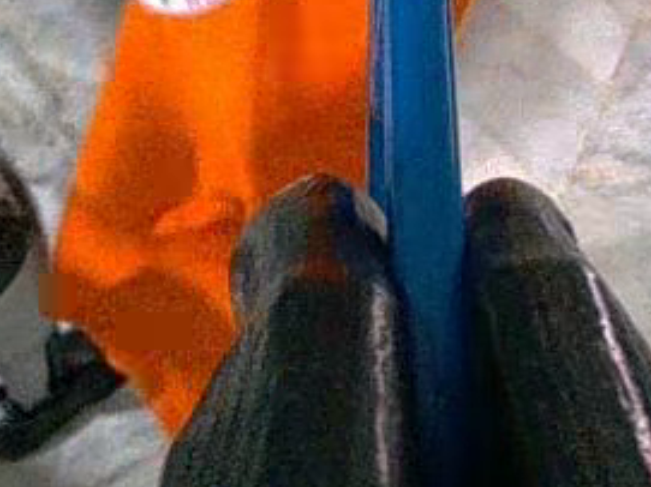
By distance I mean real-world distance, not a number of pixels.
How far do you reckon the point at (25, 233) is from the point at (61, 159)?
around 41.8 cm
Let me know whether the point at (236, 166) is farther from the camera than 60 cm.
nope
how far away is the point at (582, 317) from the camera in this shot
around 6.8 cm
